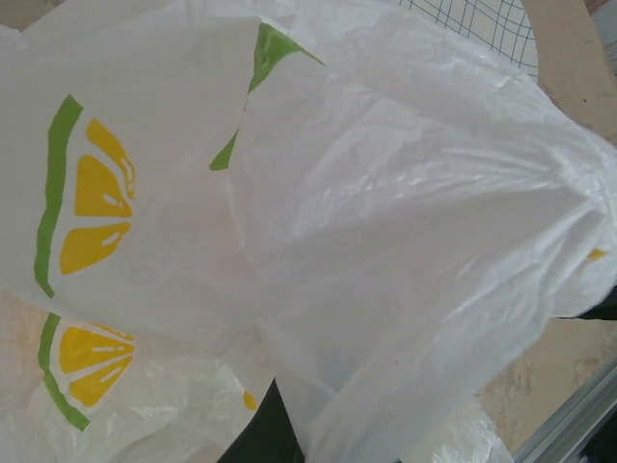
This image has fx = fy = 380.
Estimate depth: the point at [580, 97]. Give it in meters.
0.504 m.
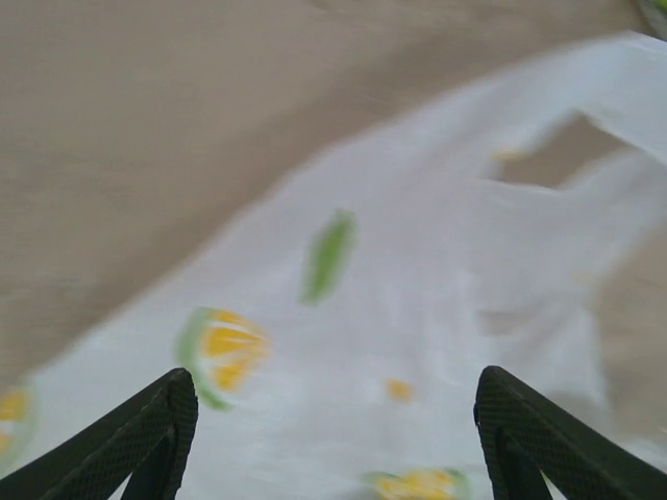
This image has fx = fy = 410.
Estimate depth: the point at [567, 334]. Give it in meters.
0.277 m.
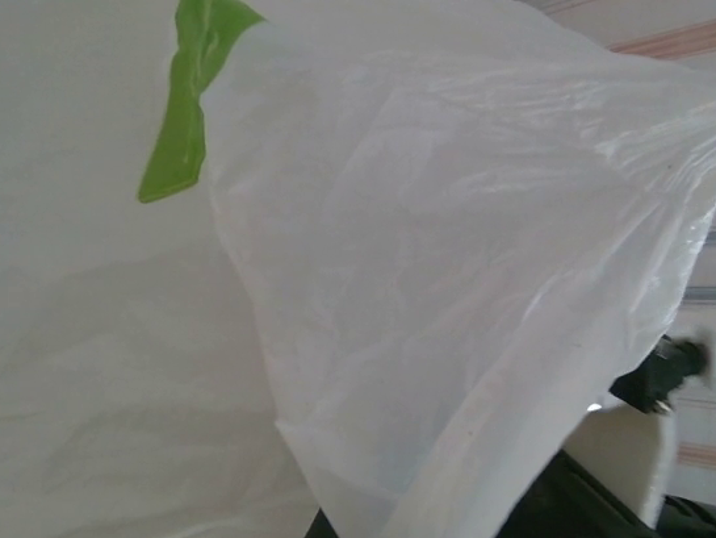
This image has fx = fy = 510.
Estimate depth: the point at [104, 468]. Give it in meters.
0.231 m.
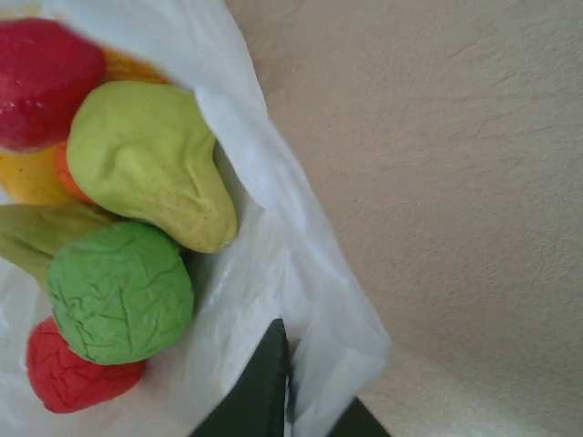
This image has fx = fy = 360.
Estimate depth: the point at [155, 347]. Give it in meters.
0.164 m.
